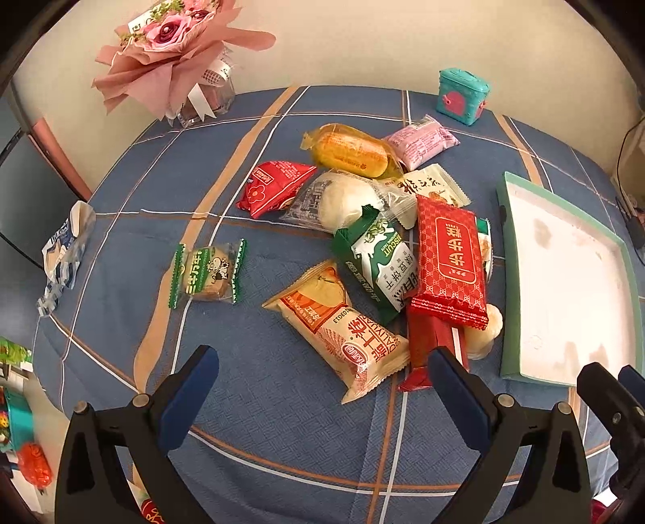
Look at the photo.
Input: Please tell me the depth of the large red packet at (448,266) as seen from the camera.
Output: 13.4 cm
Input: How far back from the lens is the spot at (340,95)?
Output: 36.1 cm
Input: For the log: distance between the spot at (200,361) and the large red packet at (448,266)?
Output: 13.7 cm
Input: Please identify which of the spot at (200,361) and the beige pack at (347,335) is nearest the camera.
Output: the spot at (200,361)
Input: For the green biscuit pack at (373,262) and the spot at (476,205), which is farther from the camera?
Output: the spot at (476,205)
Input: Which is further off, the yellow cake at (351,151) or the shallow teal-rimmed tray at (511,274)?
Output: the yellow cake
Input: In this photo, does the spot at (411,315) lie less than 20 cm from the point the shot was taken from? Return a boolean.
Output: true
